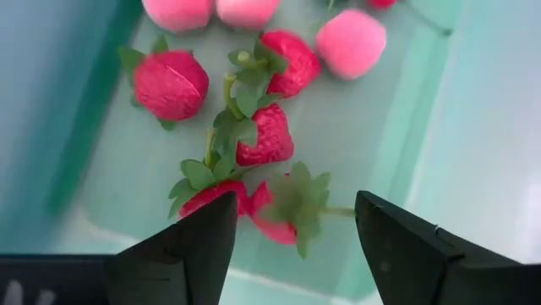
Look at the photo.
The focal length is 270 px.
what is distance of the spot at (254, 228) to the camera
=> about 14.2 centimetres
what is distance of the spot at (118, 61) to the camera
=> about 13.3 centimetres
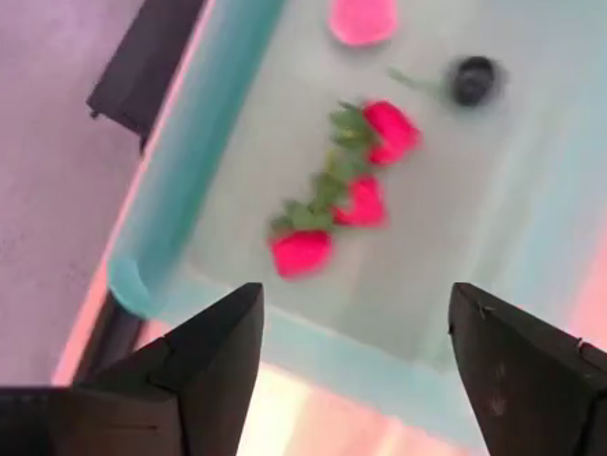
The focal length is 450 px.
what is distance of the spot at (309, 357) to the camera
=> about 23.5 centimetres
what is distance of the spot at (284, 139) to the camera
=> about 23.4 centimetres
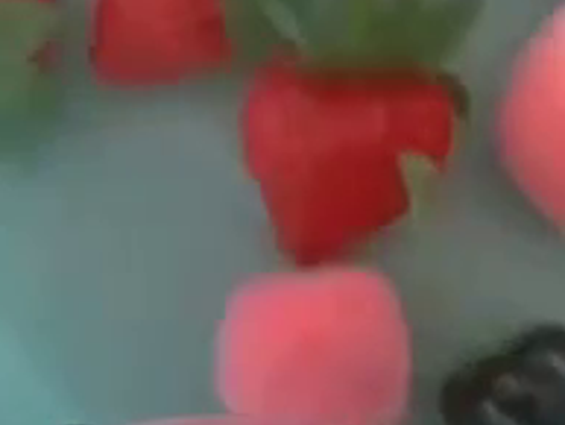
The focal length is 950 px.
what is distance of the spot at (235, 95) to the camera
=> about 17.6 centimetres
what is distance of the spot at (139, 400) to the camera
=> about 17.1 centimetres
